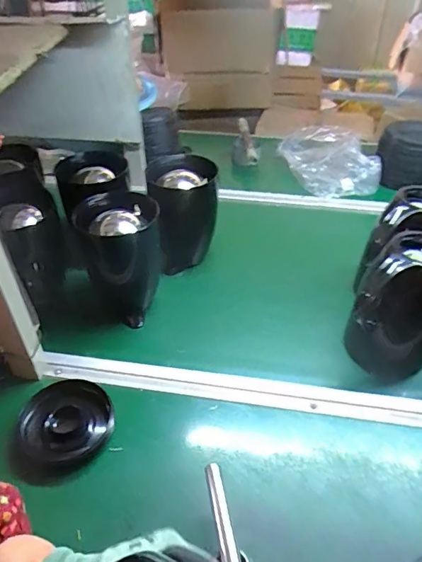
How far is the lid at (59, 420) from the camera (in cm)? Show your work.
Endpoints: (16, 426), (114, 426)
Actual size ≈ 13.1 cm
Size in the image = 114 - 16 = 98 px
Focal length ≈ 440 px
Depth = focal length · actual size / size in the image = 440 · 13.1 / 98 = 58.8 cm
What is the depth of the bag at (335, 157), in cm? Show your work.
Endpoints: (283, 159), (380, 159)
Actual size ≈ 24.2 cm
Size in the image = 380 - 283 = 97 px
Depth = focal length · actual size / size in the image = 440 · 24.2 / 97 = 109.8 cm
